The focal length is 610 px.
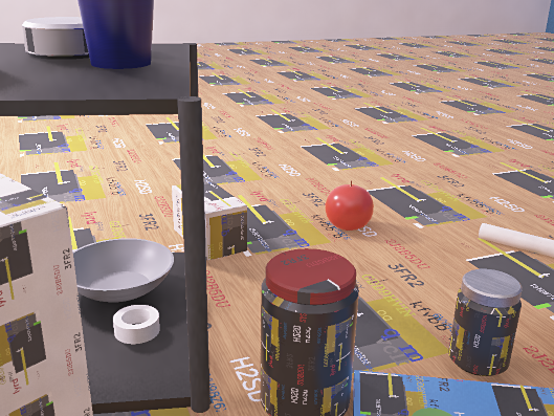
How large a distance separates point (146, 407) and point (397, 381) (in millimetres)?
247

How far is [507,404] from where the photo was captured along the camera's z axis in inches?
22.76

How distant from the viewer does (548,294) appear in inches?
31.55

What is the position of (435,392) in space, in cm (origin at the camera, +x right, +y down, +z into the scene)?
(15.4, 18.0, 59.3)

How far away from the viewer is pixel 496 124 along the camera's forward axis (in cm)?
162.5

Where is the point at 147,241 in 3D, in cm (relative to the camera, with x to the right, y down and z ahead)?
(-17.3, 4.5, 81.3)

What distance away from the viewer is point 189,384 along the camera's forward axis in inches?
23.72

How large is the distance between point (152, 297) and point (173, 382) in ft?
0.559

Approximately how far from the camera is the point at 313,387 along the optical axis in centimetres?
54.0

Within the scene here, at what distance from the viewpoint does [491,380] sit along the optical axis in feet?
2.085

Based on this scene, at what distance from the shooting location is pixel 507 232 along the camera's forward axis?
0.925 metres

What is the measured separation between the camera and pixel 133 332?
2.154 ft

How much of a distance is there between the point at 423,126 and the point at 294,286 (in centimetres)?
117.1

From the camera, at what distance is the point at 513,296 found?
60.5 cm

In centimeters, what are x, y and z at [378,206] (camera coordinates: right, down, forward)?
(17.9, -0.2, 107.1)
